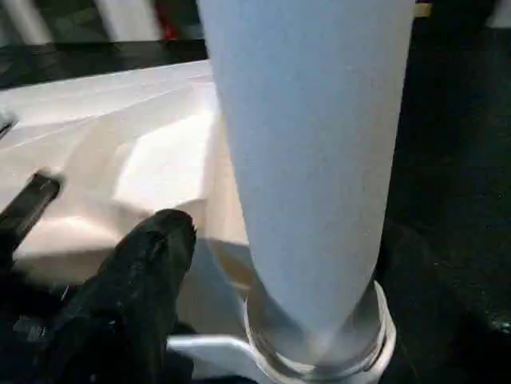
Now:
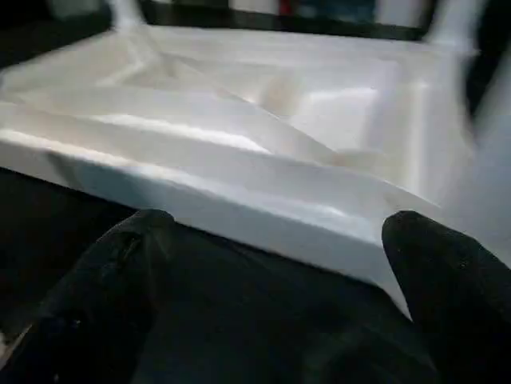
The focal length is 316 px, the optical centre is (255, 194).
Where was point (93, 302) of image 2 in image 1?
on the gripper
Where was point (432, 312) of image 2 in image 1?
on the gripper
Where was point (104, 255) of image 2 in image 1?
on the gripper
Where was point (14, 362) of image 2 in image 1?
on the gripper
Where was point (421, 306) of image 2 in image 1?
on the gripper
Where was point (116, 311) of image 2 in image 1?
on the gripper
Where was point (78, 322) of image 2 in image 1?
on the gripper
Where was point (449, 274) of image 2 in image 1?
on the gripper
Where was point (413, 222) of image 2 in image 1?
on the gripper
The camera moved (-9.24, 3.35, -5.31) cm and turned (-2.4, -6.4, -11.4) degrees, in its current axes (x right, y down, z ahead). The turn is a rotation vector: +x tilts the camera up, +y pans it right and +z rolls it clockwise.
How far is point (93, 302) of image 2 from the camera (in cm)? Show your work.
Same point in image 1: it moves with the camera, so can't triangulate
Depth by eye ≈ 6.1 cm
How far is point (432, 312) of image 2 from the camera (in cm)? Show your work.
Same point in image 1: it moves with the camera, so can't triangulate
Depth by eye ≈ 7.6 cm
